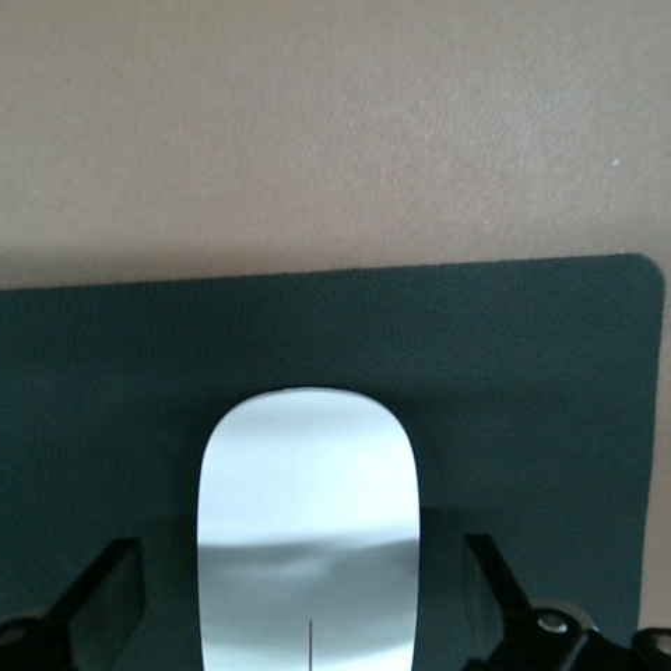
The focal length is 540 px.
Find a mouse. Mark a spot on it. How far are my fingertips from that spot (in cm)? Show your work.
Where the fingertips would meet: pixel (305, 546), depth ≈ 16.4 cm
Mouse: pixel (308, 538), depth ≈ 14.6 cm
Forward = object depth - fingertip depth = 14.6 - 16.4 = -1.8 cm
Right of the fingertips ≈ 0.2 cm
Down from the fingertips ≈ -0.9 cm
Straight-line distance = √(forward² + right² + down²) = √((-1.8)² + 0.2² + (-0.9)²) = 2.0 cm
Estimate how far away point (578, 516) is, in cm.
16.6
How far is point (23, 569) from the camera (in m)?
0.15
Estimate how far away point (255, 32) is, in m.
0.13
